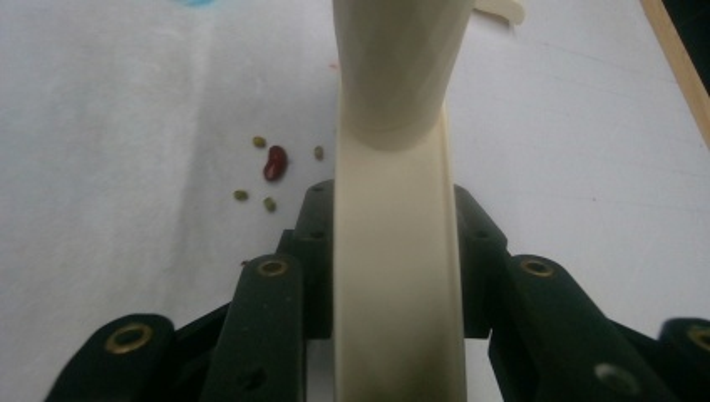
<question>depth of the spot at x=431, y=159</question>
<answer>The spot at x=431, y=159 sits about 9 cm away.</answer>
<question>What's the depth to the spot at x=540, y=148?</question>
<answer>Around 21 cm.</answer>
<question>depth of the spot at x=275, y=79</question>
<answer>That's 16 cm.</answer>
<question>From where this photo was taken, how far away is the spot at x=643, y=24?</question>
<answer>Approximately 33 cm.</answer>
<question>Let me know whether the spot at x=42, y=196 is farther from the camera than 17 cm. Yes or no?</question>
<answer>No.</answer>
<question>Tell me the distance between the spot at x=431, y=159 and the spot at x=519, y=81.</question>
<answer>Roughly 18 cm in a straight line.</answer>
